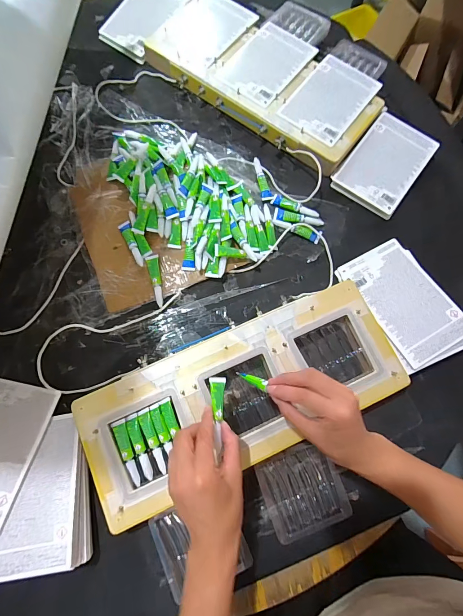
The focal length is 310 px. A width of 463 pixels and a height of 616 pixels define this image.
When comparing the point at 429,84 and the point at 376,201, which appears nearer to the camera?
the point at 376,201

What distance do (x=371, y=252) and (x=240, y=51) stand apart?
43.3 centimetres

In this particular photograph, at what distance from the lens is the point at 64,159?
1.789 feet

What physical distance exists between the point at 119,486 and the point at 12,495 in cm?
12.9

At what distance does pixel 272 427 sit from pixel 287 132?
18.63 inches

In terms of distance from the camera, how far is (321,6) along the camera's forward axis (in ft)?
5.933

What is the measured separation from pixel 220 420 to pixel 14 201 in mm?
365

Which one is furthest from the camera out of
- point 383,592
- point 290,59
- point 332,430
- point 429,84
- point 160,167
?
point 429,84

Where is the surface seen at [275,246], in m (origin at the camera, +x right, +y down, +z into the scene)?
(0.071, -0.099, 0.506)

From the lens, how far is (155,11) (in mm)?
606

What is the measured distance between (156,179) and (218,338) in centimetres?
27.8

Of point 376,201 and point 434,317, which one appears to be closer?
point 434,317

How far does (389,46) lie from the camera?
3.798ft

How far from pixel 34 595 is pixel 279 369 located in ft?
1.383

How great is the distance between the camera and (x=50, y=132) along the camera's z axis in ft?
1.836

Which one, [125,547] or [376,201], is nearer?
[125,547]

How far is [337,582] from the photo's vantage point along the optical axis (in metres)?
0.438

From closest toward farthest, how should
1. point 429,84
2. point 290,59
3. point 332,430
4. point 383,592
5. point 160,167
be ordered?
1. point 332,430
2. point 383,592
3. point 160,167
4. point 290,59
5. point 429,84

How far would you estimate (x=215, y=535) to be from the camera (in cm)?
30.5

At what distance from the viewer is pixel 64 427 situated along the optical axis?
1.358 ft

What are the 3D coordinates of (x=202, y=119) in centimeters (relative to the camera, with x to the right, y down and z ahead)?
(-5.3, -34.9, 58.0)

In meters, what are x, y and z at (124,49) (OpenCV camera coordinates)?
(-0.209, -0.505, 0.611)

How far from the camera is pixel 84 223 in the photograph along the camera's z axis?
507 millimetres
